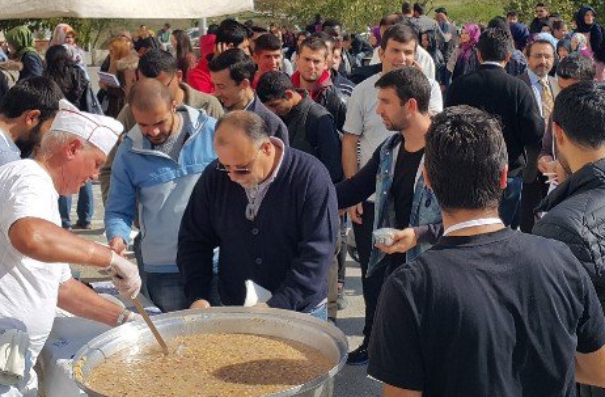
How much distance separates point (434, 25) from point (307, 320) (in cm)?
1346

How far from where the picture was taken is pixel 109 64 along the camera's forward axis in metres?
10.4

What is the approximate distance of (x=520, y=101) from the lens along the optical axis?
654cm

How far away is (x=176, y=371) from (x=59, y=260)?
0.59m

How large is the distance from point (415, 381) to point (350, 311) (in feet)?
15.9

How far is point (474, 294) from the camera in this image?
2.29 metres

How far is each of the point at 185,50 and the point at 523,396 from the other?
8459 millimetres

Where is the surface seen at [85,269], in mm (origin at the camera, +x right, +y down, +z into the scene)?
(-1856, 604, 8253)

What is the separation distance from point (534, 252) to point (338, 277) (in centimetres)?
474

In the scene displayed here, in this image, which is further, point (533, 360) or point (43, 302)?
point (43, 302)

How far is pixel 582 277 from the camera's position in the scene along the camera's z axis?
2.44m

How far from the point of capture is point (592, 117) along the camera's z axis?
10.8 ft

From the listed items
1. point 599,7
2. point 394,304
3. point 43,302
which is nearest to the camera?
point 394,304

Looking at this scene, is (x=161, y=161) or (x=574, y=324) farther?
(x=161, y=161)

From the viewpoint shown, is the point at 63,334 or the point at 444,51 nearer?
the point at 63,334

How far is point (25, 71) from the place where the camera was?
31.3 ft

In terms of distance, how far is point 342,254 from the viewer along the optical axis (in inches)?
277

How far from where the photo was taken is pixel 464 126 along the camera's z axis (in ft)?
7.95

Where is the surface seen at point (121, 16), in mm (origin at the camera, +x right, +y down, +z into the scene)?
(-862, -866, 4538)

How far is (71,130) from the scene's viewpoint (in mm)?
3400

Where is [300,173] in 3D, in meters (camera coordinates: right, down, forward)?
(-0.01, -0.10, 4.03)

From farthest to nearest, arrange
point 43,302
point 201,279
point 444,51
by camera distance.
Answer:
point 444,51 > point 201,279 > point 43,302

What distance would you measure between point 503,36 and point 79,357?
4760 millimetres
